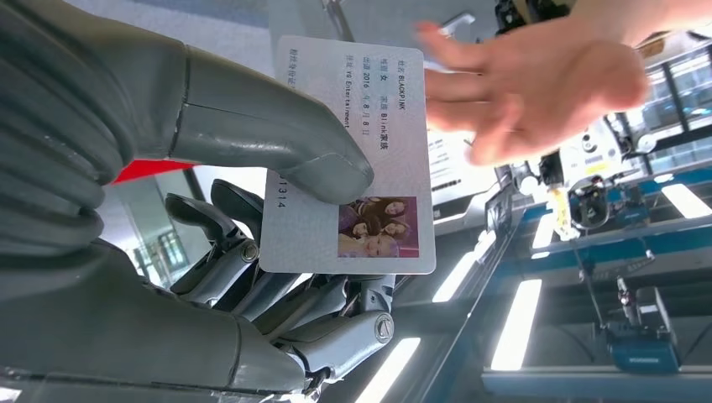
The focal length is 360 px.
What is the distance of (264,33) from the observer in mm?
1908

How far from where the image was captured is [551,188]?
168.6 centimetres
